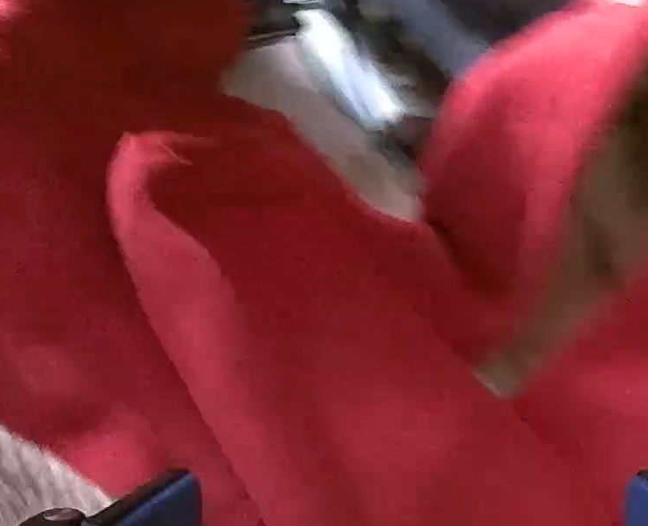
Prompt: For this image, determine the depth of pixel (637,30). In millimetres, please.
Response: Its depth is about 187 mm.

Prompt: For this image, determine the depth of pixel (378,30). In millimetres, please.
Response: Its depth is about 350 mm.

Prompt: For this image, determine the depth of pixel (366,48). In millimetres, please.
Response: Its depth is about 343 mm.

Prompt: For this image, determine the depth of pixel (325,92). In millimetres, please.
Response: Its depth is about 329 mm.

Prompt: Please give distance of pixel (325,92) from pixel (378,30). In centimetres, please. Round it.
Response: ~6 cm

